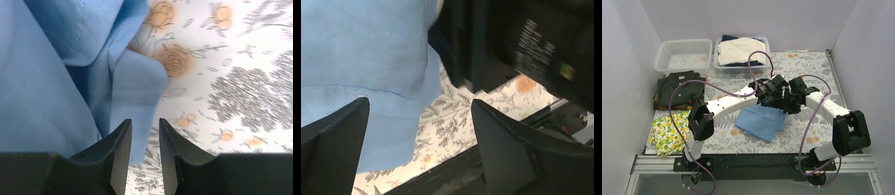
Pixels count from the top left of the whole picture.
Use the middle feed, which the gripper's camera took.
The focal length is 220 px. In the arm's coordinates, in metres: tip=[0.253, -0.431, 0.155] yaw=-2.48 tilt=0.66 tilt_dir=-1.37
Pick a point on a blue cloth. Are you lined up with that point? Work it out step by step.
Blue cloth: at (329, 24)
Where the gripper would land, going straight down: (393, 71)
Error right in the image ≈ -0.055 m
Error up in the image ≈ 0.049 m
Image right, in the arm's axes = (cos(yaw), sin(yaw)) = (cos(-2.48), sin(-2.48)) = (-0.789, -0.614)
Image up, in the arm's axes = (-sin(yaw), cos(yaw)) = (0.614, -0.789)
Move = error right · image right + error up · image up = -0.055 · (-0.789, -0.614) + 0.049 · (0.614, -0.789) = (0.073, -0.005) m
Target = tip + move = (0.253, -0.431) + (0.073, -0.005) = (0.326, -0.436) m
Distance to move = √(0.073² + (-0.005)²) = 0.073 m
Lined up (within 0.02 m)? 0.073 ≥ 0.02, so no
